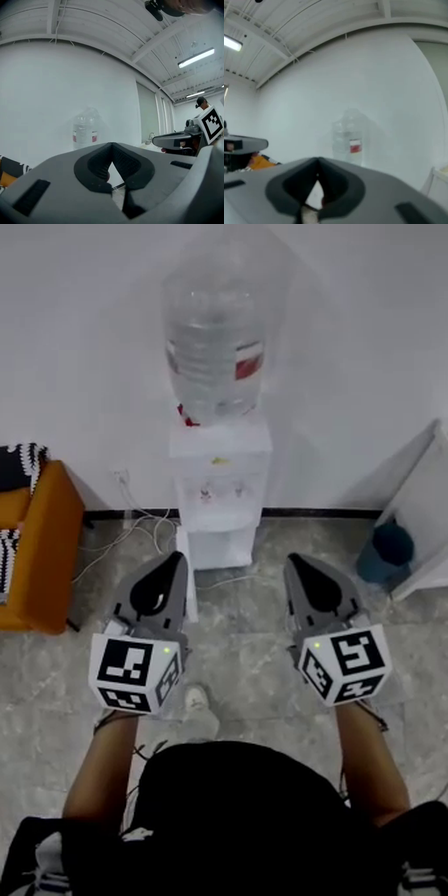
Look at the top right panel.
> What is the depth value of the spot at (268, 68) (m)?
1.723 m
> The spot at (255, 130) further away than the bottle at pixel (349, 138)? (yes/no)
Yes
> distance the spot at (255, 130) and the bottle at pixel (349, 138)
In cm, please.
270.2 cm
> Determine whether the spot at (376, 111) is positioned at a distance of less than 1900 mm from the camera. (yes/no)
Yes
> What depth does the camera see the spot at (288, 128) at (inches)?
45.9 in
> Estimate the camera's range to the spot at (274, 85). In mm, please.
1702 mm
